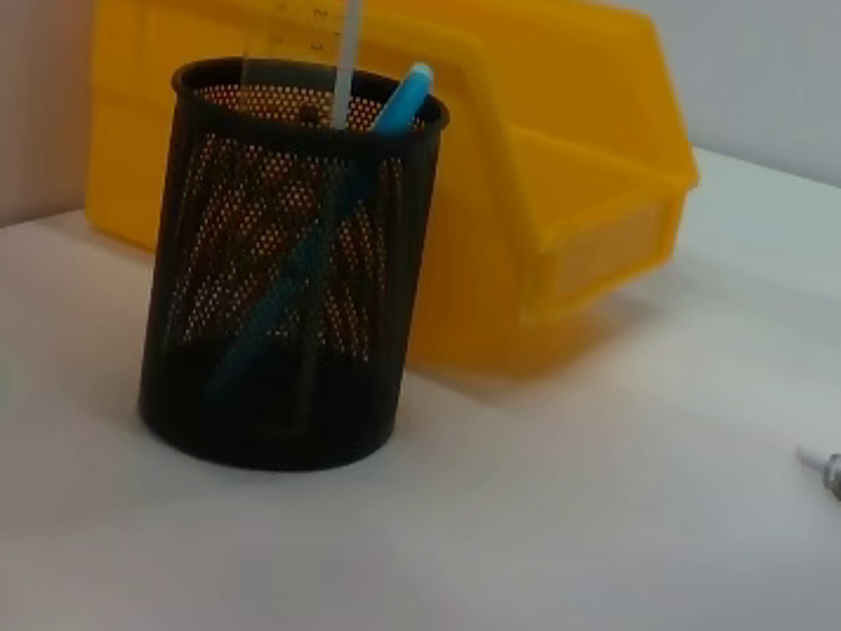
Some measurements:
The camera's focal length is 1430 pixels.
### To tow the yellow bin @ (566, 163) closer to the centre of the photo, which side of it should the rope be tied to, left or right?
left

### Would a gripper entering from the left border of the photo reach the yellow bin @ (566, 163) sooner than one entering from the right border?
no

